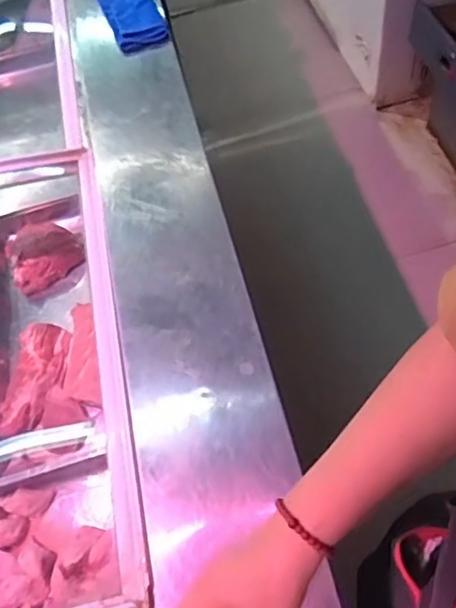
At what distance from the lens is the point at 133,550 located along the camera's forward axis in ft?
2.157

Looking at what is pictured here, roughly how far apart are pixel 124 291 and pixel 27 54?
1.022 m

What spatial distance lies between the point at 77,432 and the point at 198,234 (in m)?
0.405

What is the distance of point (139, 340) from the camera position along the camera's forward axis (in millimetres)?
793

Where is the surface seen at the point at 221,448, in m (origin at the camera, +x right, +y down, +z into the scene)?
(-0.007, 0.172, 0.702)

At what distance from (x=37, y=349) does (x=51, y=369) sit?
0.153 ft

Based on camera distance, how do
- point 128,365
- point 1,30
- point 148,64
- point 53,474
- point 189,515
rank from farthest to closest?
point 1,30 > point 148,64 > point 53,474 > point 128,365 > point 189,515

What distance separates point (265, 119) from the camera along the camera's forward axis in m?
2.148

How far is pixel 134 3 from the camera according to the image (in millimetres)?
1190

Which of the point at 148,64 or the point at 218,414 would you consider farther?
the point at 148,64

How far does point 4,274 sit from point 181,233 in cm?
56.0

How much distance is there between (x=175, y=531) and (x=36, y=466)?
0.407 meters

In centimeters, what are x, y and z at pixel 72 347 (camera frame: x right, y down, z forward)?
(-29.0, 8.1, 111.0)

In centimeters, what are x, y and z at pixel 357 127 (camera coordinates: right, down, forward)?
(44.5, -60.6, 198.7)

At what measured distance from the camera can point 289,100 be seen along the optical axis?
2.162m

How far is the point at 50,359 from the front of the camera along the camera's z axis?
42.61 inches

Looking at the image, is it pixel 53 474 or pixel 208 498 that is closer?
pixel 208 498

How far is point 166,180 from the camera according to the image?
0.946m

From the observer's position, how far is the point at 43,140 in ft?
4.620

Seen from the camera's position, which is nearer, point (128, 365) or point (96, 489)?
point (128, 365)

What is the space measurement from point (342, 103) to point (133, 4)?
42.40 inches

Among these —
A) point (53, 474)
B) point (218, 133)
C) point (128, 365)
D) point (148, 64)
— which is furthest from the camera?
point (218, 133)

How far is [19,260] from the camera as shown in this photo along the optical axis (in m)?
1.183
